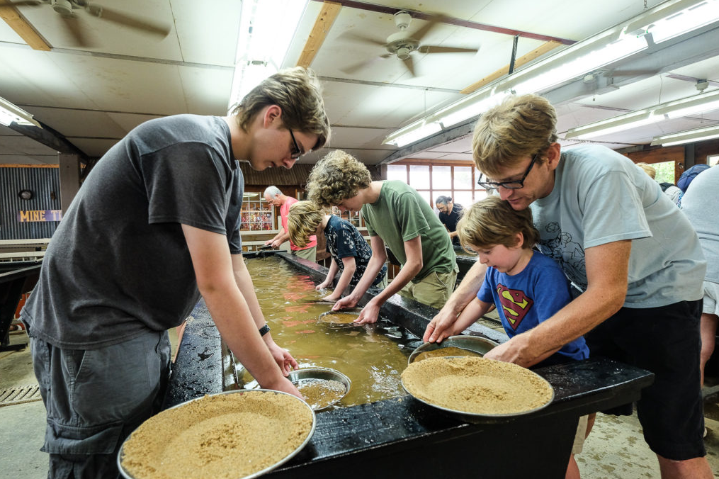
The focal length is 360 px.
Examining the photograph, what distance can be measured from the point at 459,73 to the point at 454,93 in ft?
2.93

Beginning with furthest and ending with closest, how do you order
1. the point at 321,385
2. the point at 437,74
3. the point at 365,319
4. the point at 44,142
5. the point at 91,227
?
1. the point at 44,142
2. the point at 437,74
3. the point at 365,319
4. the point at 321,385
5. the point at 91,227

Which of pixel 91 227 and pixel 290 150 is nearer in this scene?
pixel 91 227

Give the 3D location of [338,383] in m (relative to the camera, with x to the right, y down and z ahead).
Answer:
(-0.09, 0.64, 1.57)

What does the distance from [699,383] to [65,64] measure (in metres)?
6.42

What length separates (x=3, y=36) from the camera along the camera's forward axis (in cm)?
378

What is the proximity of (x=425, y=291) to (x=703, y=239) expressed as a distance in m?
1.89

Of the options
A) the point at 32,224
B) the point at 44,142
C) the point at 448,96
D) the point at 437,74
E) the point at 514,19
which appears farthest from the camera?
the point at 32,224

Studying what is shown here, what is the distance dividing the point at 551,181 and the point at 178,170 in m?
1.30

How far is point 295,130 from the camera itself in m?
1.24

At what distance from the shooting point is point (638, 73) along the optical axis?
14.2 feet

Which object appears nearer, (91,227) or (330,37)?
(91,227)

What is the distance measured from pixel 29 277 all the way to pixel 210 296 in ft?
18.5

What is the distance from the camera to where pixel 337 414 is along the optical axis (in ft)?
3.15

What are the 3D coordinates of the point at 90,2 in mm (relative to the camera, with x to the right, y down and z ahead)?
(-2394, -2108, 3167)

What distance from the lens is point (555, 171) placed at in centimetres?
138

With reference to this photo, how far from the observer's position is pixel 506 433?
100 centimetres

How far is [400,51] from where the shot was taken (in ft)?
13.8

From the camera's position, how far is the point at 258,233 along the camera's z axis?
1088cm

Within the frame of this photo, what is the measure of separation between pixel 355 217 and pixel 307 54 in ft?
28.8

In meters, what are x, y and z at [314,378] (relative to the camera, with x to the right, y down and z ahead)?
(-0.21, 0.64, 1.65)

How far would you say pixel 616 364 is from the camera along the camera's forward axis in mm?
1230

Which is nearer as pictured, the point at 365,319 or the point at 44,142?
the point at 365,319
